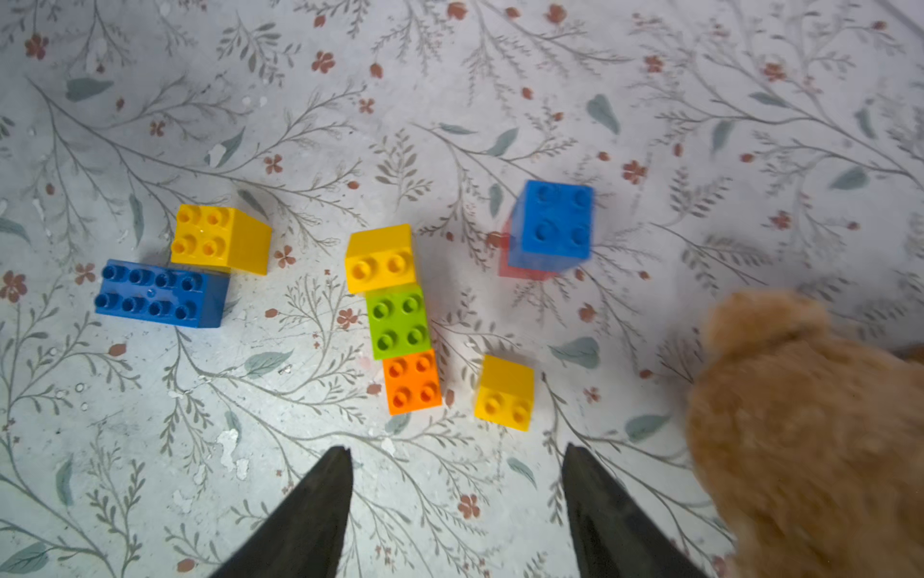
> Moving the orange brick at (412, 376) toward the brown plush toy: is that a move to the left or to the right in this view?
right
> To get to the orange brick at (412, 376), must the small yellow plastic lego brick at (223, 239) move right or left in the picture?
right
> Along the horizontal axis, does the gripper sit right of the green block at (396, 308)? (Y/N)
Y.
